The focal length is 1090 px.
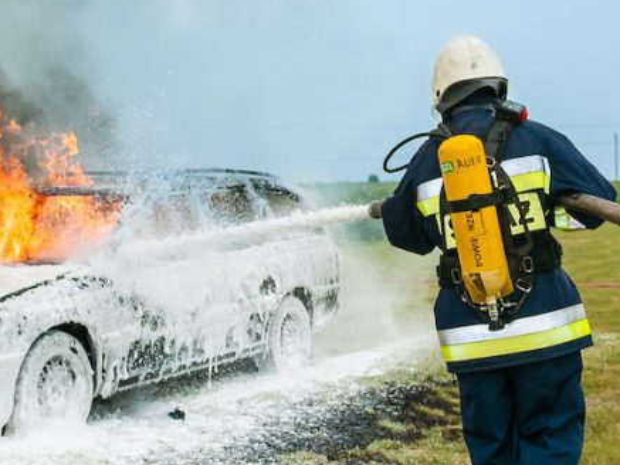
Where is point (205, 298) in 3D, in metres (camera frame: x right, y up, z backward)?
(-0.75, -0.48, -7.86)

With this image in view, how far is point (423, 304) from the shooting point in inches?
558

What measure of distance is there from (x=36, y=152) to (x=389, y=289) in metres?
7.20

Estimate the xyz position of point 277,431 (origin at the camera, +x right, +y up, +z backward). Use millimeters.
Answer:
(-215, -1325, -7195)

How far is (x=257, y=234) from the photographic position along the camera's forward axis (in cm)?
854

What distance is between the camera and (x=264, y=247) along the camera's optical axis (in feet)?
28.2

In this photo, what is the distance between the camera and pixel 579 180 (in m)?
4.45

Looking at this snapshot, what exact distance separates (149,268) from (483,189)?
12.1ft

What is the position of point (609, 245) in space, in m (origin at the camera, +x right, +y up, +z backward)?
(6.33, -0.29, -22.67)

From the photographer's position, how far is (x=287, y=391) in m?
8.38

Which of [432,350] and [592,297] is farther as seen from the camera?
[592,297]

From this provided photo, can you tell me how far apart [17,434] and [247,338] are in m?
2.14

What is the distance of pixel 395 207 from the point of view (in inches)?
190

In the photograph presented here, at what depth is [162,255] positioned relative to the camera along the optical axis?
7554mm

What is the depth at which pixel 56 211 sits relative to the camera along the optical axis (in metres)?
7.76

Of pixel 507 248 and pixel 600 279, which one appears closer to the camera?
pixel 507 248

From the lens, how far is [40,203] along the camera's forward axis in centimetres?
784

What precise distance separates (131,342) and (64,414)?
2.10ft

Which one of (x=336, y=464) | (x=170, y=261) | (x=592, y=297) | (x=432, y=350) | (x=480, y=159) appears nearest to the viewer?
(x=480, y=159)

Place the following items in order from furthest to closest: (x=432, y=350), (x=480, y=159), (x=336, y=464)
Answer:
1. (x=432, y=350)
2. (x=336, y=464)
3. (x=480, y=159)

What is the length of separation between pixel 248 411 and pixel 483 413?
11.5ft

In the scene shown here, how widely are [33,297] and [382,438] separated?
7.72 feet

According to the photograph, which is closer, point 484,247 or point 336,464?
point 484,247
